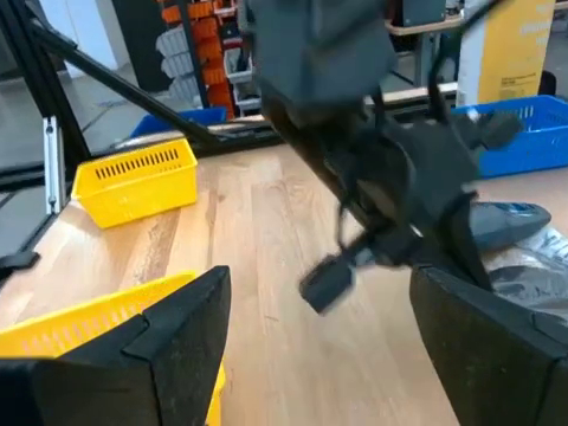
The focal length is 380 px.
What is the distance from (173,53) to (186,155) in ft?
7.292

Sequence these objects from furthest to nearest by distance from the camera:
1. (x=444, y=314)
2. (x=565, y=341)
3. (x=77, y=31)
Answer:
(x=77, y=31), (x=444, y=314), (x=565, y=341)

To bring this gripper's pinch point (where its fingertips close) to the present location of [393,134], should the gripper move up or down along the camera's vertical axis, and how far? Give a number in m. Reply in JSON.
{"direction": "up", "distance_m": 0.061}

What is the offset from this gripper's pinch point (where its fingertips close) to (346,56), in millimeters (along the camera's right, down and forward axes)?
(17, -88, 58)

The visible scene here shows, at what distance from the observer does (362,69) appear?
0.168 m

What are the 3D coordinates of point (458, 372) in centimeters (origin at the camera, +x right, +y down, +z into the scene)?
(3.8, 3.4, 8.2)

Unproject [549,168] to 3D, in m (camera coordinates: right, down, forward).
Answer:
(0.318, -0.053, 0.454)

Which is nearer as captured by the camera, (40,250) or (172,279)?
(172,279)

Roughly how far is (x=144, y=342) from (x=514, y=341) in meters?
0.062

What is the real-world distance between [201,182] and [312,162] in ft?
1.084

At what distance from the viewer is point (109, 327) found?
28.6 cm

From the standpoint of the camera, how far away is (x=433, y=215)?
0.690ft

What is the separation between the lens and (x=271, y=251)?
0.394 metres

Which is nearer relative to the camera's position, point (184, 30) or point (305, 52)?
point (305, 52)

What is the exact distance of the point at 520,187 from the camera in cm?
42.9

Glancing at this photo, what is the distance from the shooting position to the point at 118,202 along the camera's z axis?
465 mm

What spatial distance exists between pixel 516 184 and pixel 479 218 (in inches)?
6.13

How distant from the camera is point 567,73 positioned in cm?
303.3

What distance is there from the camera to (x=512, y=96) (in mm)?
529

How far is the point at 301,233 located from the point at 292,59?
0.263 meters

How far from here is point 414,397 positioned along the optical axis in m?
0.242

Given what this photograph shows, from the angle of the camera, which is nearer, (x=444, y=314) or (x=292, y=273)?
(x=444, y=314)

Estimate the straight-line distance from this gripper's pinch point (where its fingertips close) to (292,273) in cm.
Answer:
25.3

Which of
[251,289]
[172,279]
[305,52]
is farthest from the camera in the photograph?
[251,289]

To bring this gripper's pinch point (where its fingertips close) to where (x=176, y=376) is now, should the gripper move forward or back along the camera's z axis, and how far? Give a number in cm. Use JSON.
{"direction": "back", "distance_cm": 4.2}

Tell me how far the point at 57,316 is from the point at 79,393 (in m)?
0.274

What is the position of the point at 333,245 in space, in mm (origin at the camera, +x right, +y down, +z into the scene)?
(50, 33, 388)
